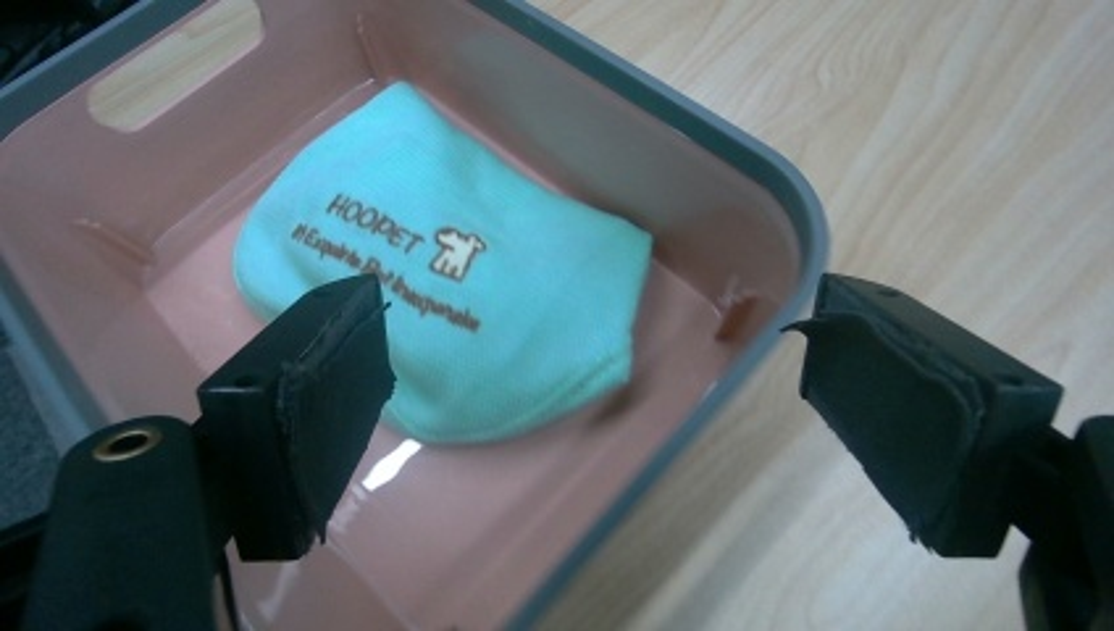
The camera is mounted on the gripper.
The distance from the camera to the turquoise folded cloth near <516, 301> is 23.1 centimeters.
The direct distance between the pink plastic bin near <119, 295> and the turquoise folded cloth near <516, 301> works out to 18.3 centimeters.
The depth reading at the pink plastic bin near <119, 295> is 25.5 centimeters.
